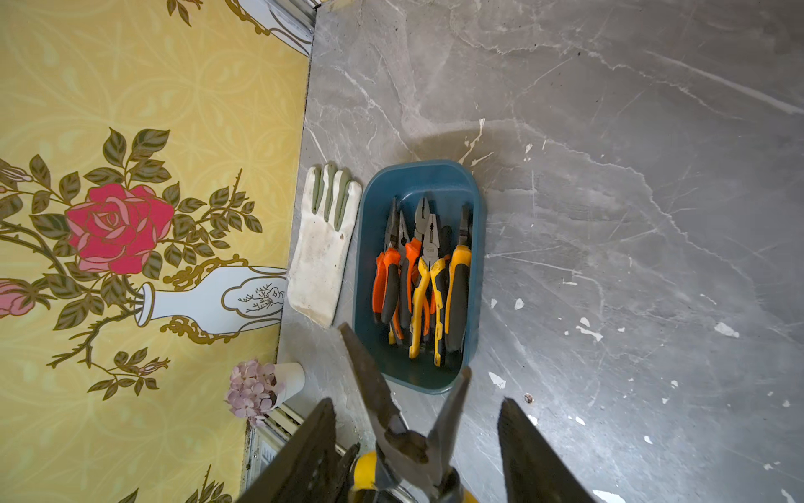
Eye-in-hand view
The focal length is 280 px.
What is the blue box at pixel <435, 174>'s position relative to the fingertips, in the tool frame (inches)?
1.1 inches right, 0.5 inches up, 11.4 inches forward
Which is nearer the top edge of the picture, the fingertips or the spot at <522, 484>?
the fingertips
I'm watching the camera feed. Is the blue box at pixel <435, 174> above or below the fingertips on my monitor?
above
